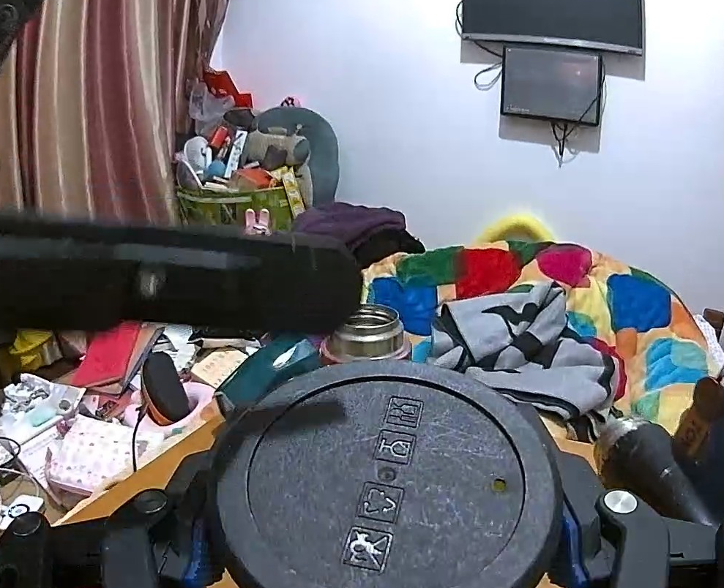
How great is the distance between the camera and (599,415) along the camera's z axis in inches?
22.01

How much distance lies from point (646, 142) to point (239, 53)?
2077 millimetres

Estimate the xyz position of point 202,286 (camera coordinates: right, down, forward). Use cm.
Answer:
(-2.6, -0.1, 7.1)

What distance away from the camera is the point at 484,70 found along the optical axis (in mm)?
1689

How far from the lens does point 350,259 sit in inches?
3.29

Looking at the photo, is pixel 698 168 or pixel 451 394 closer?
pixel 451 394

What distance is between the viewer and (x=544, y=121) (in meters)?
1.65

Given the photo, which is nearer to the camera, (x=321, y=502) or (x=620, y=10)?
(x=321, y=502)

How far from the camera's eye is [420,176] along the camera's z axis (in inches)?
77.83

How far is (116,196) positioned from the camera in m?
1.75

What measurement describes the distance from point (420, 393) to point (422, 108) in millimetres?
1980

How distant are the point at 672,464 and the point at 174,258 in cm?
30.3

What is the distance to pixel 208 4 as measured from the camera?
196.9 centimetres

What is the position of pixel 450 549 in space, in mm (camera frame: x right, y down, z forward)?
(15, 43, 66)

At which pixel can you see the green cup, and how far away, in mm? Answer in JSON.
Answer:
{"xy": [386, 495], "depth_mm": 77}

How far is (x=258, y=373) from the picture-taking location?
0.37m

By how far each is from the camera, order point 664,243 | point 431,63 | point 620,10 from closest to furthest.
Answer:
1. point 620,10
2. point 664,243
3. point 431,63

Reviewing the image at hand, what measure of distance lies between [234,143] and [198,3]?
34.08 inches
